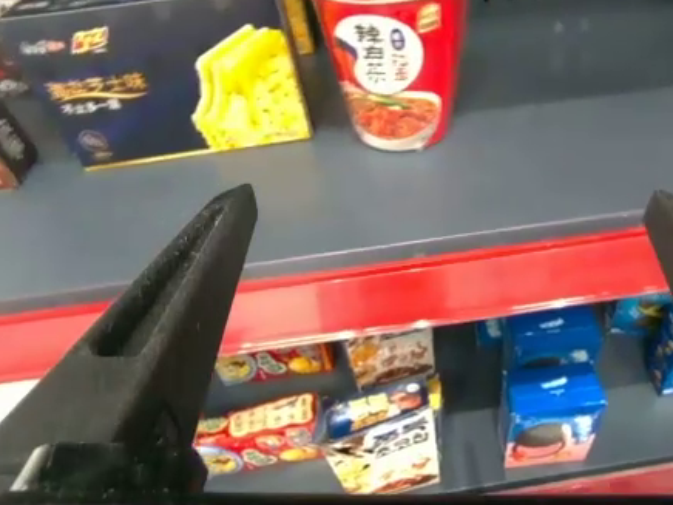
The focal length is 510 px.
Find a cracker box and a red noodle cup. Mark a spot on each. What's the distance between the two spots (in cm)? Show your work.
Cracker box: at (158, 64), depth ~ 30.5 cm
Red noodle cup: at (388, 3), depth ~ 25.9 cm
Offset in the image plane ~ 14.1 cm
Depth offset = 30.5 - 25.9 = 4.6 cm
Total distance = sqrt(offset in the image plane**2 + depth offset**2) = sqrt(14.1**2 + 4.6**2) = 14.8 cm
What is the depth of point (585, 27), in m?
0.441
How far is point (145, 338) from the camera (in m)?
0.083
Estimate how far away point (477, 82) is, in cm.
38.9
